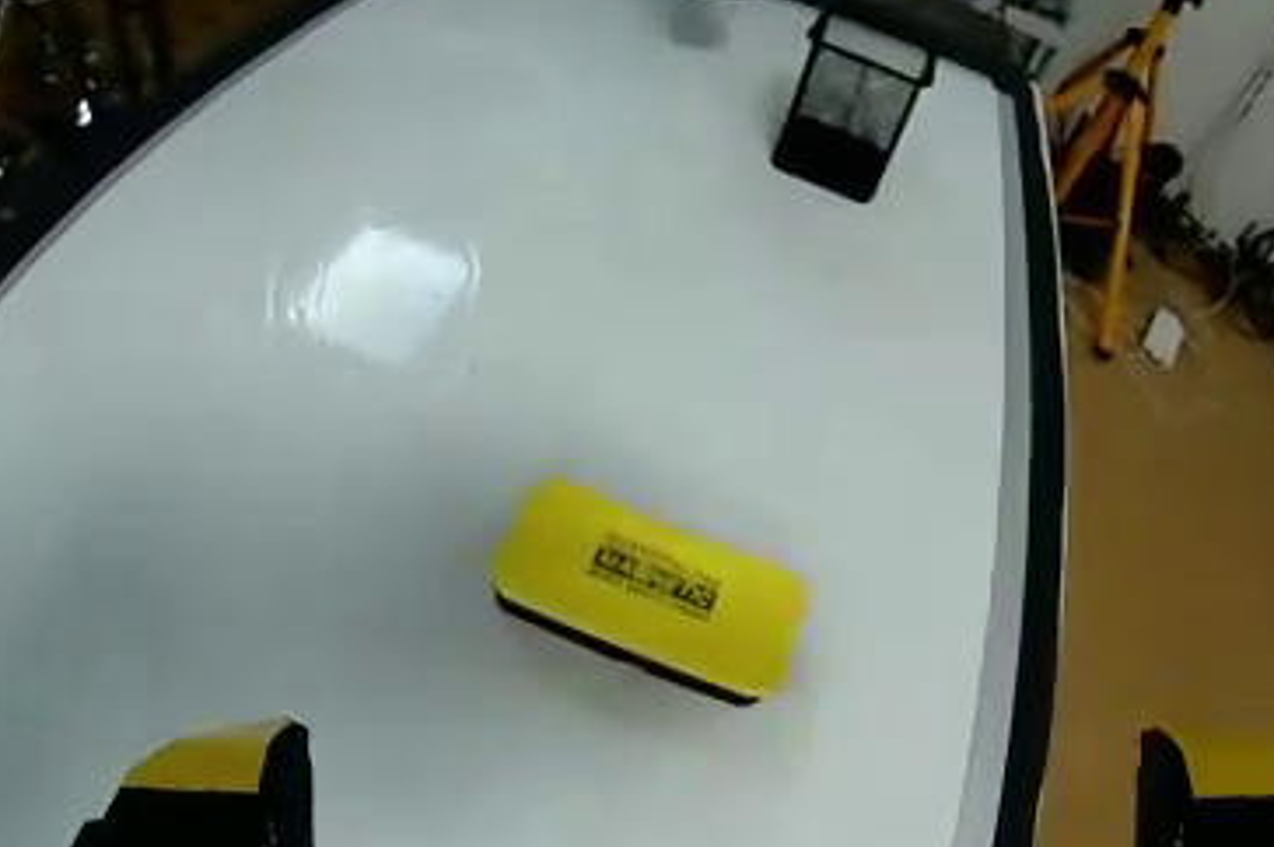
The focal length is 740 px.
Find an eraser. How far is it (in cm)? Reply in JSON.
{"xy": [649, 586], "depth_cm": 25.7}
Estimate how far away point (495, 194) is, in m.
0.39
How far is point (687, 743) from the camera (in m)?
0.25
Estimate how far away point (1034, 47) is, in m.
1.71
